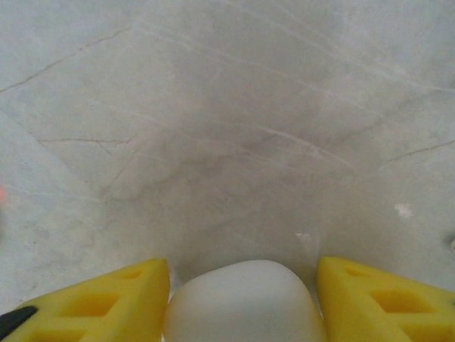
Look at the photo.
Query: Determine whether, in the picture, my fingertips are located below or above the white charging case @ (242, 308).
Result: above
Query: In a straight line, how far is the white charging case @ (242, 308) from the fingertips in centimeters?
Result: 1.5
